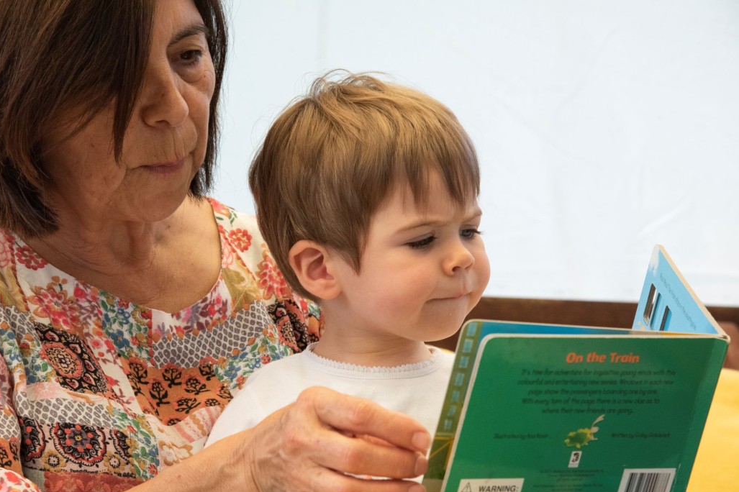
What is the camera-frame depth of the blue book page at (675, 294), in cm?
144.7
